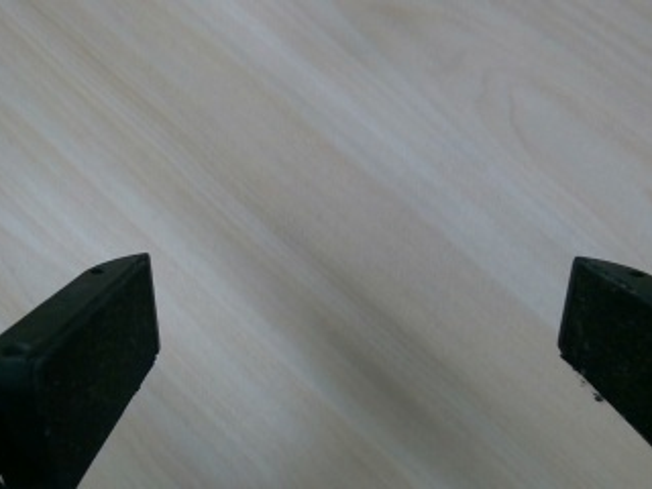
Question: Can you tell how far the point at (x=137, y=82) is from the camera (inches)? Round it.
Answer: 8 inches

Question: Is the camera more than 3 inches away from the point at (x=498, y=49)? Yes or no?
Answer: yes

Question: Distance, the point at (x=371, y=449) to the point at (x=278, y=135) (inches)? Round it.
Answer: 5 inches

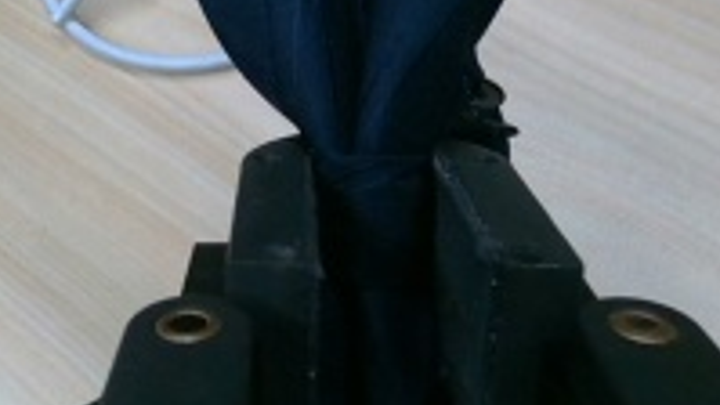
Question: Can you tell how far the point at (x=85, y=66) is from the camera (inches)? Round it.
Answer: 11 inches

Question: Is the camera more than 5 inches away from the point at (x=204, y=121)? Yes or no?
Answer: yes

Question: Distance, the point at (x=667, y=128) to the point at (x=85, y=66) (inches)? Round it.
Answer: 8 inches

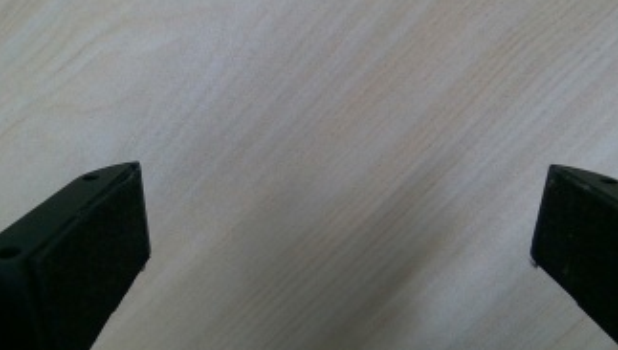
Question: Can you tell how far the point at (x=345, y=303) is from the camera (inches)? Round it.
Answer: 5 inches

Question: Is the camera more than 9.9 inches away from the point at (x=358, y=209)? Yes or no?
Answer: no

Question: Distance, the point at (x=178, y=241) to the point at (x=94, y=186) (inches)? Round it.
Answer: 2 inches

